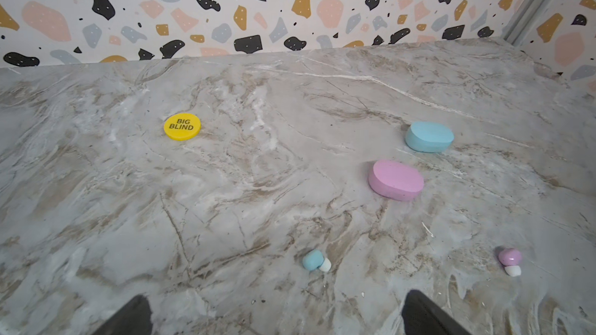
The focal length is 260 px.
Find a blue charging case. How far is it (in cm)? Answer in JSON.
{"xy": [429, 136], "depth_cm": 35.2}
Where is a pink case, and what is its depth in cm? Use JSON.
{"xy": [395, 181], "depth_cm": 29.9}
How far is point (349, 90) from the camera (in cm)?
45.1
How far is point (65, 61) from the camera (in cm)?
46.5
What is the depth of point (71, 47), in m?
0.453
